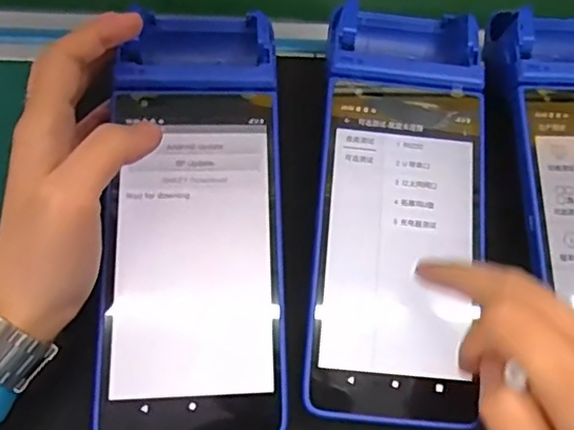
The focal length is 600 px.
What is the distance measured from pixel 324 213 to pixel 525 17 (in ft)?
0.51

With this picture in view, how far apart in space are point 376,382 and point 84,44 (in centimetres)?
19.5

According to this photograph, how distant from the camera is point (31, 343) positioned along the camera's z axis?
0.24 meters

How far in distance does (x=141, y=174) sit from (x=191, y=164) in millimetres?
23

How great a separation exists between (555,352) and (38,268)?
0.603 ft

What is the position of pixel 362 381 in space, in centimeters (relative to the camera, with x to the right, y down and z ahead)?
(3.3, 7.3, 26.4)

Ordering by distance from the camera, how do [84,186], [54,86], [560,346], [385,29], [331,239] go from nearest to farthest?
[560,346], [84,186], [54,86], [331,239], [385,29]

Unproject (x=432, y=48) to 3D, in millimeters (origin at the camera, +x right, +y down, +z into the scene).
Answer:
(87, -100, 357)

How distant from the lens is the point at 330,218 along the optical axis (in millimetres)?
284

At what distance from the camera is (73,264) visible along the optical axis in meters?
0.23

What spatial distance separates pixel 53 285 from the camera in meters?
0.23

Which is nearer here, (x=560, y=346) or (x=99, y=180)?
(x=560, y=346)

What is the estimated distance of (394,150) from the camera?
0.29 meters

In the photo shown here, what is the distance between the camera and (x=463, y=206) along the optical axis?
0.29 m

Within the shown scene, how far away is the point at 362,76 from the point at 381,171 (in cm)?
5.2

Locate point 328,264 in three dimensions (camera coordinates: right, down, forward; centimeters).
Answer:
(1.9, 2.3, 27.8)

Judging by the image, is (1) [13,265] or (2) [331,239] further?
(2) [331,239]

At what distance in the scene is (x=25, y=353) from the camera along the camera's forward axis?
0.790 ft

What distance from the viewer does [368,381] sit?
0.26 metres

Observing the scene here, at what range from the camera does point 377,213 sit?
0.935 feet

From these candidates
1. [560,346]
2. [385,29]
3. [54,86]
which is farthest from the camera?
[385,29]

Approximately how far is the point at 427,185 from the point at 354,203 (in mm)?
38

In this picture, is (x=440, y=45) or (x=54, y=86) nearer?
(x=54, y=86)
